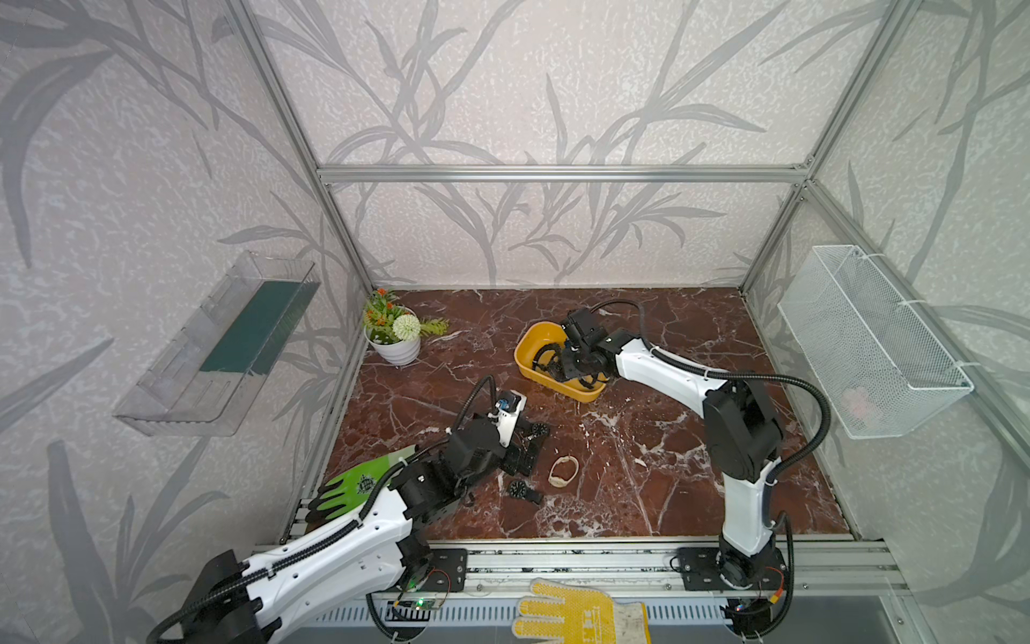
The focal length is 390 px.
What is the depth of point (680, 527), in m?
0.801
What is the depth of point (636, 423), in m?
0.950
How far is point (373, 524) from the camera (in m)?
0.507
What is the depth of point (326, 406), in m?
1.032
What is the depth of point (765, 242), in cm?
113.2
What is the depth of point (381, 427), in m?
0.940
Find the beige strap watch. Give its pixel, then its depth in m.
(558, 482), 0.839 m
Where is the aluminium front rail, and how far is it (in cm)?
(425, 569), 66.3 cm
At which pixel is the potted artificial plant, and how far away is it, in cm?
(394, 331), 94.0 cm
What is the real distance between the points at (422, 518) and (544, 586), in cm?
32.6
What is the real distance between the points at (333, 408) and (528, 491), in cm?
55.9
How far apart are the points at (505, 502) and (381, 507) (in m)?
0.363
